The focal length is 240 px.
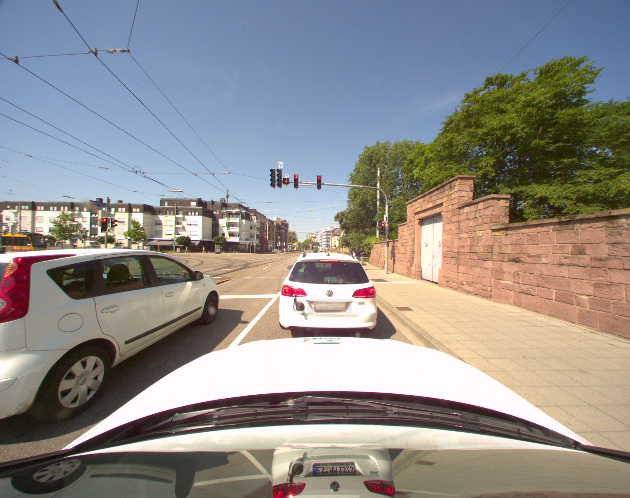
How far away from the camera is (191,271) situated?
4.43 m

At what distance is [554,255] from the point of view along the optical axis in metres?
4.69

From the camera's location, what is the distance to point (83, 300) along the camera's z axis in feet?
7.61

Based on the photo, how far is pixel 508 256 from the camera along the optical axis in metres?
5.81

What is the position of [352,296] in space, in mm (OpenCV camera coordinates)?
(524, 763, 3702)

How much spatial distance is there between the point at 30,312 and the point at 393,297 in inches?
266

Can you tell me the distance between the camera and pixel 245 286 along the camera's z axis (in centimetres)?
938

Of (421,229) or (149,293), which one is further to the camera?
(421,229)

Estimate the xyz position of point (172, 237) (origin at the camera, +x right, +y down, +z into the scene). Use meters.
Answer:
(-40.29, -2.63, 64.57)

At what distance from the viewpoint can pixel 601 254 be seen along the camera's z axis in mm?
3914

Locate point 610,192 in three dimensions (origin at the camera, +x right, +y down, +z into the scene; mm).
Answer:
(11415, -2124, 9244)

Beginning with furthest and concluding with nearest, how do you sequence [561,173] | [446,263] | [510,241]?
[561,173] → [446,263] → [510,241]

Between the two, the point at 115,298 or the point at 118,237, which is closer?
the point at 115,298

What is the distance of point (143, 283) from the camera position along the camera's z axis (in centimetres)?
323

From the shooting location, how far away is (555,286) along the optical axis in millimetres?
4660

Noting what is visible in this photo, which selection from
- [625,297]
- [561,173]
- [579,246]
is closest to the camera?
[625,297]

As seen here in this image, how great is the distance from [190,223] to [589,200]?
72728 millimetres

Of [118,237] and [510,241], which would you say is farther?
[118,237]

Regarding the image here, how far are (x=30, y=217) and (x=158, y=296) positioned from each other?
3692 inches

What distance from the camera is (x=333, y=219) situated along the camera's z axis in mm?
29896

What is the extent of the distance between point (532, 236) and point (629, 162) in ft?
46.2

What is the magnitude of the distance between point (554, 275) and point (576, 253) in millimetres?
610

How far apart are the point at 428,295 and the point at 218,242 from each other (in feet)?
216
